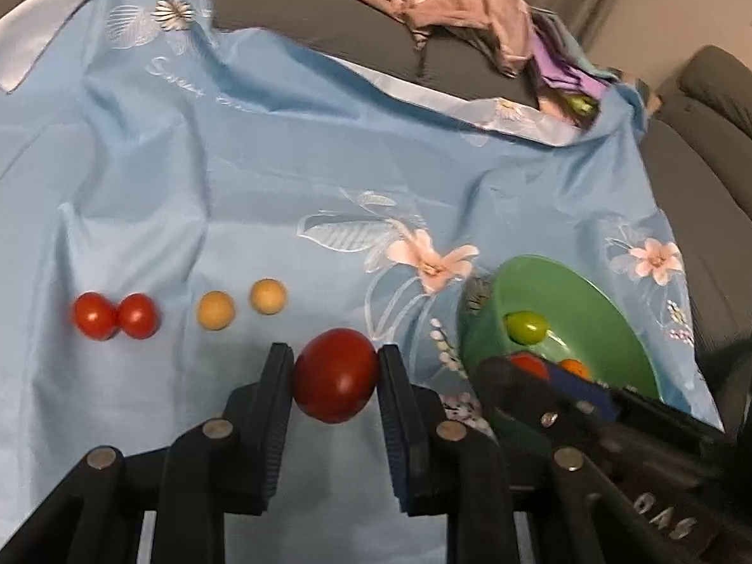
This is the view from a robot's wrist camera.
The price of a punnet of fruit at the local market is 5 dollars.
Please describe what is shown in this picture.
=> A black gripper holds a small red tomato above a blue floral cloth, on which lie two more red tomatoes, two tan round objects and a green bowl with several small items inside.
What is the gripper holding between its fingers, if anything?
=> A small red tomato
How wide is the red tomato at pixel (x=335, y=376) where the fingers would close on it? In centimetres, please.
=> 2.5 centimetres
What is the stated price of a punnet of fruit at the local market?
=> 5 dollars
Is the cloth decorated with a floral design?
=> Yes, the cloth is decorated with flowers.
